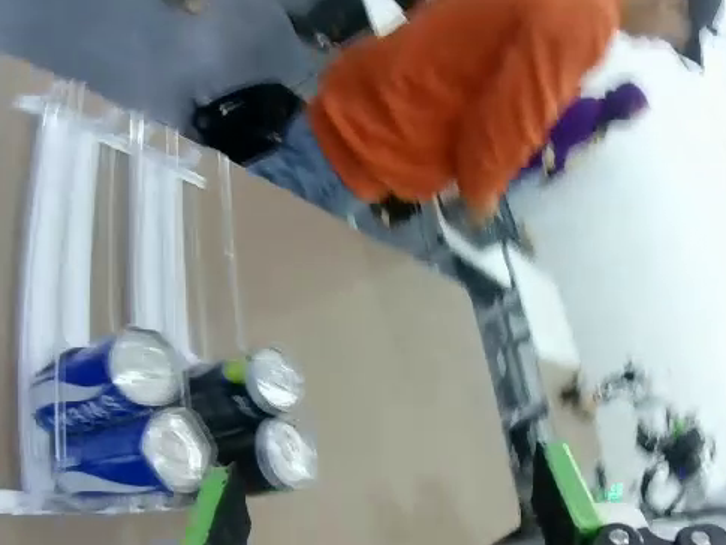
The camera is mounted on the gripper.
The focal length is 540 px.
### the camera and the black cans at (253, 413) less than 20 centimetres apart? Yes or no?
No

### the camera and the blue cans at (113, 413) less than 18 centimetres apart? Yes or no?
No

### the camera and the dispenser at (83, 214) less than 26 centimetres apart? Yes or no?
No

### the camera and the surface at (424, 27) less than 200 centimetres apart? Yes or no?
Yes

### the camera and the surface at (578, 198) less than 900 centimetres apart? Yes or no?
Yes

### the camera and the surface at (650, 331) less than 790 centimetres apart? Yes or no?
Yes

